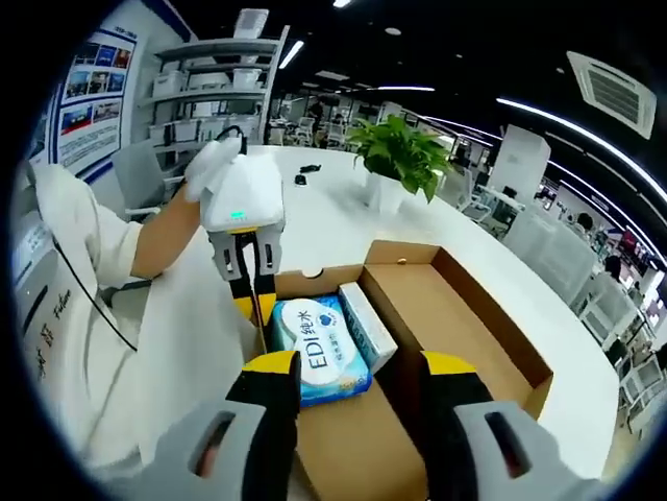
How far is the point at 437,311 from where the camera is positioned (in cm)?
27.3

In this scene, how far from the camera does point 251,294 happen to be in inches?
8.75

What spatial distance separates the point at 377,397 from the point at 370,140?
0.652 m

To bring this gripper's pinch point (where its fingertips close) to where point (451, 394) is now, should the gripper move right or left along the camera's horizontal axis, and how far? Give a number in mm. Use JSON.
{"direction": "right", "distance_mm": 26}

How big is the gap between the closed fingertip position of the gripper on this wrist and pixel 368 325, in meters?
0.132

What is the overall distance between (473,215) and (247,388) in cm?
296.6

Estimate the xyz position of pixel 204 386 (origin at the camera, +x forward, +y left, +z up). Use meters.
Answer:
(0.187, 0.178, -0.161)

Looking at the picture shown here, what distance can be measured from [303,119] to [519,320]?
18.931 feet

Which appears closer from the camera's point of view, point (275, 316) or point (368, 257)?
point (275, 316)

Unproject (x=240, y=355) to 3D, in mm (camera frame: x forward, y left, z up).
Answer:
(241, 145, -132)

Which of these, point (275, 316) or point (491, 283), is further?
point (491, 283)

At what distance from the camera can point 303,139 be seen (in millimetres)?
4606

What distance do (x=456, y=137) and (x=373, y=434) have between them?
5.583 metres

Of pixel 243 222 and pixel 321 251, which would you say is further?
pixel 321 251

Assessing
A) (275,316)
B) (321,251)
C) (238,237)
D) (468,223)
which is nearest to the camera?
(238,237)

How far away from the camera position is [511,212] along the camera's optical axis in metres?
2.922

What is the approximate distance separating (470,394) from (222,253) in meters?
0.232

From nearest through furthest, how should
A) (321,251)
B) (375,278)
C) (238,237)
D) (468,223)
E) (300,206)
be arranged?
1. (238,237)
2. (375,278)
3. (321,251)
4. (300,206)
5. (468,223)

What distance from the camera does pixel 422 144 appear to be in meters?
0.586

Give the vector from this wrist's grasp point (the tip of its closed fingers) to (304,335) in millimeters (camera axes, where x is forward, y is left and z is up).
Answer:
(96, 61, -32)

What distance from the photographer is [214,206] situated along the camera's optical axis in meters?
0.135

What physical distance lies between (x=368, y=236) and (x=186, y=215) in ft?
1.430

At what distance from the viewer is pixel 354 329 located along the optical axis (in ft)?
0.886

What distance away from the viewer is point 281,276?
0.260 metres

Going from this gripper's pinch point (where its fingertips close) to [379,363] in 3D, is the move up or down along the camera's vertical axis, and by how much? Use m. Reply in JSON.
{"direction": "down", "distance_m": 0.076}

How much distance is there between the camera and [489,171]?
13.215 ft

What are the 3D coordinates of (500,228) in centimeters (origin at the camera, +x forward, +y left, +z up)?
(274.4, -225.5, 40.0)
